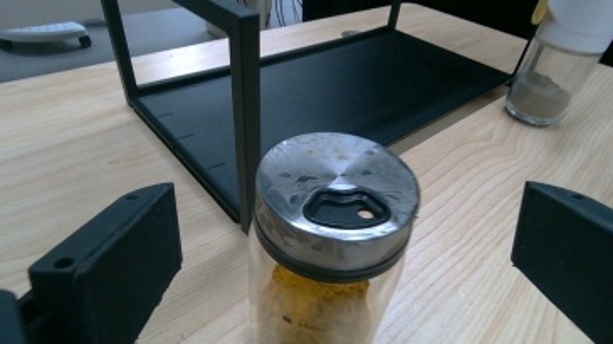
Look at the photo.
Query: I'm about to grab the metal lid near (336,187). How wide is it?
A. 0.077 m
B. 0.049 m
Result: B.
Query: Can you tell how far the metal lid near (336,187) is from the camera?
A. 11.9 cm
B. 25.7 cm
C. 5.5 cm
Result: A.
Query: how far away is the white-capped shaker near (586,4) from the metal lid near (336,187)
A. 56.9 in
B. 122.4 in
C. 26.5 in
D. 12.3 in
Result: D.
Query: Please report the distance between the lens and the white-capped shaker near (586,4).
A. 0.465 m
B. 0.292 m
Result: B.
